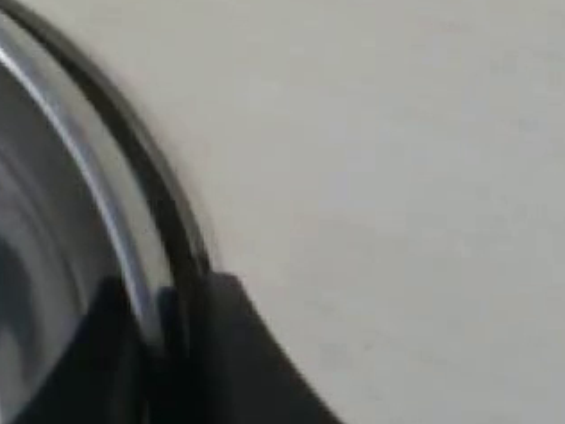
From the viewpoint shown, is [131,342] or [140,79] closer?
[131,342]

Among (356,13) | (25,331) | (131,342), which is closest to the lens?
(131,342)

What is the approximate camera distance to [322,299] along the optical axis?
7.47 inches

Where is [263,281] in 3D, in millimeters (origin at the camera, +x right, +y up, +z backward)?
(-4, -15, -190)

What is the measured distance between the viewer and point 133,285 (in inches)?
4.39

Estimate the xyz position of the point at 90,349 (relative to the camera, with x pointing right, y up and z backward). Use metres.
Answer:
(-0.021, -0.015, -0.095)

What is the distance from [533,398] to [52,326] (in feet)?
0.33

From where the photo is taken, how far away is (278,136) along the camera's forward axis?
7.40 inches

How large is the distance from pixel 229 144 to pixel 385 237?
37mm

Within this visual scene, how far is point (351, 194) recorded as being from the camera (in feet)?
0.62

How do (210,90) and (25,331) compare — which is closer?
(25,331)

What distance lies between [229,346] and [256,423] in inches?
0.57

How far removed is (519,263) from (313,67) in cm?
5.7

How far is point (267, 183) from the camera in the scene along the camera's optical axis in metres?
0.19

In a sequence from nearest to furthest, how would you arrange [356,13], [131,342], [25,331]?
1. [131,342]
2. [25,331]
3. [356,13]

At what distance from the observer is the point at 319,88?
187mm

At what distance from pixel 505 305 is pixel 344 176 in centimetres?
4.0

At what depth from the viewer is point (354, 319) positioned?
0.19 metres

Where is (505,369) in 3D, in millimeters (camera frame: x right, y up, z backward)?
(44, -31, -189)

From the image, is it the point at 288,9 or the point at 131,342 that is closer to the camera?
the point at 131,342

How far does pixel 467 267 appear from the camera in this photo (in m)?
0.19

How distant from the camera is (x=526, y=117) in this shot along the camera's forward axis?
0.18 metres

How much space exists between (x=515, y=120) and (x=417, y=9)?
1.17 inches
